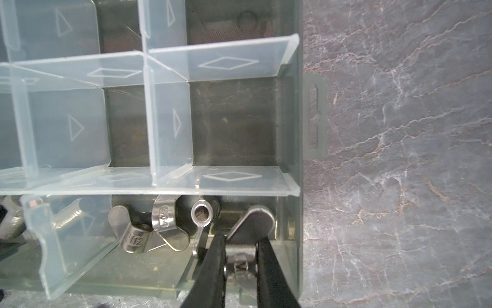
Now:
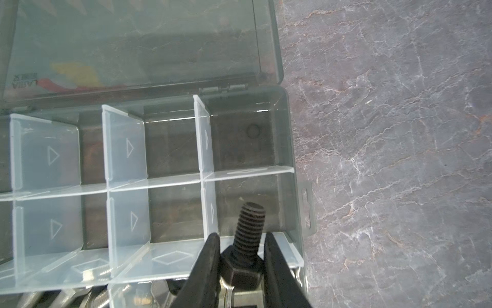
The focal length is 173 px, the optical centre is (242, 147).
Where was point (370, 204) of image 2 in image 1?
[410, 139]
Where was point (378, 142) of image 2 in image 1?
[440, 45]
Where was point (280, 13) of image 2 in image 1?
out of view
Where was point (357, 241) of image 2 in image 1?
[381, 188]
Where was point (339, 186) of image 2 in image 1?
[367, 110]
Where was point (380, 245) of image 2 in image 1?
[413, 196]
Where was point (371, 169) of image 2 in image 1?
[421, 87]
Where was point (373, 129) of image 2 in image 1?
[437, 23]
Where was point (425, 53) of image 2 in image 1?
out of view
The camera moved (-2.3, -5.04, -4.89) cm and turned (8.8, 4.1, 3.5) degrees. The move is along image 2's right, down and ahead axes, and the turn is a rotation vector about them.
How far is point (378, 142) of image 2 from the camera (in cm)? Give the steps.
Match in image 1: (440, 45)
Lens distortion: small, but non-square pixels can throw off triangulation
Depth by eye ≈ 19.0 cm
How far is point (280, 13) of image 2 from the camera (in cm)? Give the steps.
Match in image 1: out of view, so can't triangulate
Depth by eye ≈ 19.9 cm
